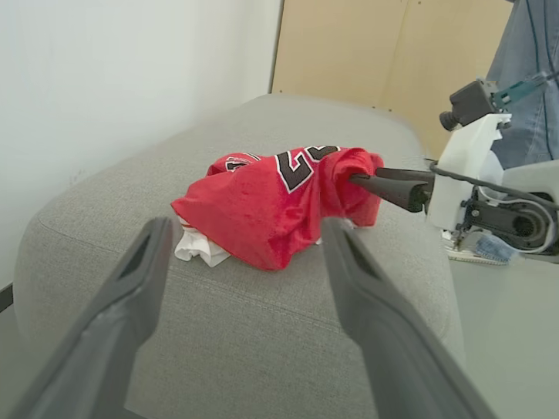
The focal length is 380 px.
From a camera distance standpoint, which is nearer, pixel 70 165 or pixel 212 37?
pixel 70 165

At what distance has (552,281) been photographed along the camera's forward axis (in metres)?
1.119

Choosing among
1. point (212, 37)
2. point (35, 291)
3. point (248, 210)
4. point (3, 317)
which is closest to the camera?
point (248, 210)

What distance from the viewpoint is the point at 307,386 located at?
39.5 cm

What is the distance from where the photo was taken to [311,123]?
0.916 m

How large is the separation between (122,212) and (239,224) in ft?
0.570

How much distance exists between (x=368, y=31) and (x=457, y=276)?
1.157 metres

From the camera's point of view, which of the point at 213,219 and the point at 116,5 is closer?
the point at 213,219

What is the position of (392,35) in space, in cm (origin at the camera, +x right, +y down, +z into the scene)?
(50.1, -77.1, 164.1)

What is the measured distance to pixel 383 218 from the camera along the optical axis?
21.25 inches

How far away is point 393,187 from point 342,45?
5.153 ft

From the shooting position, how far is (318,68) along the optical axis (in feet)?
5.867

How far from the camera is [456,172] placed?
286 millimetres

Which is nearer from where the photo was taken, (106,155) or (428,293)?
(428,293)

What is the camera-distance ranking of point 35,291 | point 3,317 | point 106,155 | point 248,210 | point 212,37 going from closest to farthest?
1. point 248,210
2. point 35,291
3. point 3,317
4. point 106,155
5. point 212,37

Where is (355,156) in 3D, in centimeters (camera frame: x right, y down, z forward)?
(7.8, -5.4, 38.9)

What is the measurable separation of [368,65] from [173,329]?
162.3 cm

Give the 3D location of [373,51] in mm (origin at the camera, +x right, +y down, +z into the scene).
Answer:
(430, -721, 1689)

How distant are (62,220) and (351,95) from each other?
5.189ft

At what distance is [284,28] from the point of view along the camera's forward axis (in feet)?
5.740

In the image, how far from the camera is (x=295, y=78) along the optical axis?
6.036ft

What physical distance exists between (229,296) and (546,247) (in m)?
0.279

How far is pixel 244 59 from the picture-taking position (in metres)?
1.595
